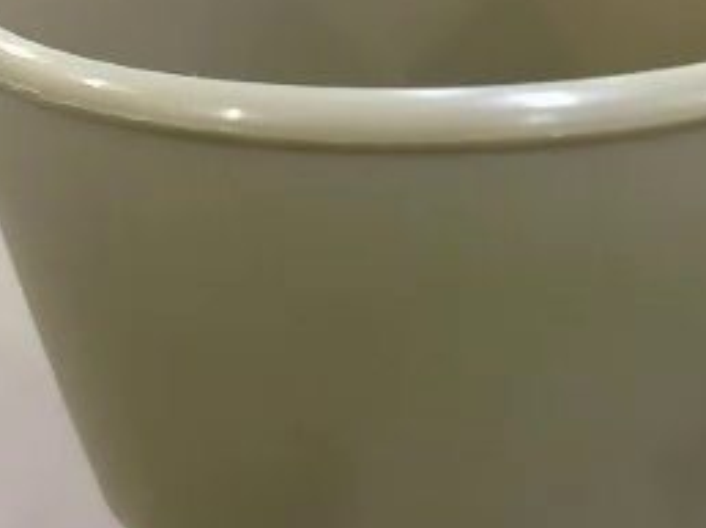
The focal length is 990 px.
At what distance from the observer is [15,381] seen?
29.9cm

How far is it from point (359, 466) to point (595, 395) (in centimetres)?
1.6

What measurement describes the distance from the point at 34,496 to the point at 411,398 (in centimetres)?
22.7

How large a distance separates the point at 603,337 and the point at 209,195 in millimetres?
24

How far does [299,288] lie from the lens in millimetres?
57

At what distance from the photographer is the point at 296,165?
0.052m

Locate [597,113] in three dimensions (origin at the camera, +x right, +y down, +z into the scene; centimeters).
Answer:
(1.3, -0.8, 5.0)

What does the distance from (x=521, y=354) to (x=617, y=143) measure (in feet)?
0.048

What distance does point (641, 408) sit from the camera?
2.49 inches

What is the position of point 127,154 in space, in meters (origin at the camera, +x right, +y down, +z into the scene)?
(-0.013, -0.006, 0.055)

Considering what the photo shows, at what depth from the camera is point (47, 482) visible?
265 millimetres

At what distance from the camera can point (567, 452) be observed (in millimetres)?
64

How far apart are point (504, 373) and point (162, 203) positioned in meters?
0.022

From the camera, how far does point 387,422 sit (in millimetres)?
62

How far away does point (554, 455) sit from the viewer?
64 mm

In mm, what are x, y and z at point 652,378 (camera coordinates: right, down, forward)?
(19, 8, 62)

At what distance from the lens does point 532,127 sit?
50 millimetres
